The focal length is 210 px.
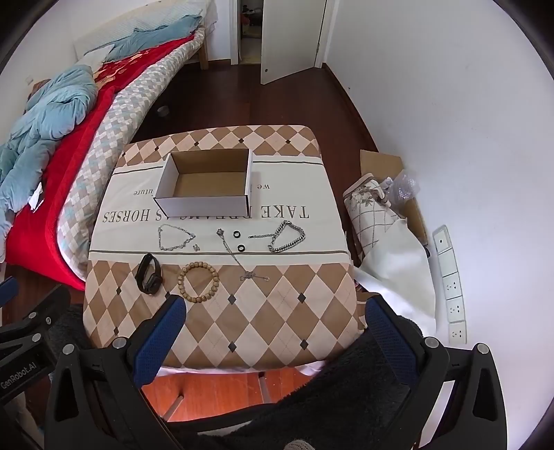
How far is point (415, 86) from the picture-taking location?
2.081 ft

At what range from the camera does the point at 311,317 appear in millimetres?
352

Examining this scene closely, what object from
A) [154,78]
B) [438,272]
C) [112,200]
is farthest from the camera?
[154,78]

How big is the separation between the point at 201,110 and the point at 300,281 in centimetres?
144.4

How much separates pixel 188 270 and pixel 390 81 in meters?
1.270

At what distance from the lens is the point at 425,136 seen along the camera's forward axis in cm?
67.0

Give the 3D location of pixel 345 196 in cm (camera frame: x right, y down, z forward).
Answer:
(29.7, -16.5, 86.2)

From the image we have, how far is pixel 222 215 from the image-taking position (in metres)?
0.417

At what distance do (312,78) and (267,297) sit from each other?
2.041 meters

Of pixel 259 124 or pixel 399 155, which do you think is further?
pixel 259 124

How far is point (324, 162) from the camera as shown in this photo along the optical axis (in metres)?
1.118

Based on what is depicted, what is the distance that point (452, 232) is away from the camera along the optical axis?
0.580m

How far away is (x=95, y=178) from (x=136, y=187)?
20.5 centimetres

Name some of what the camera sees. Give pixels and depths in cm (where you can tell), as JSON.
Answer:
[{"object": "thin pendant chain", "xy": [249, 276]}, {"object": "silver necklace", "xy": [175, 237]}, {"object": "wooden bead bracelet", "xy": [198, 282]}, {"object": "chunky silver bracelet", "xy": [289, 237]}, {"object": "cloth-covered table", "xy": [277, 312], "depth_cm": 35.3}, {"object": "open white cardboard box", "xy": [204, 204], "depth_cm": 37.9}]

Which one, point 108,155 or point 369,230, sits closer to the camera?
point 108,155

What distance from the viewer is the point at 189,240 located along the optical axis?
39.5cm

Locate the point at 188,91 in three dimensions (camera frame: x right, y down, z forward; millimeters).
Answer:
(-738, -1214, 1396)

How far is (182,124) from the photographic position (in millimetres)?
1197
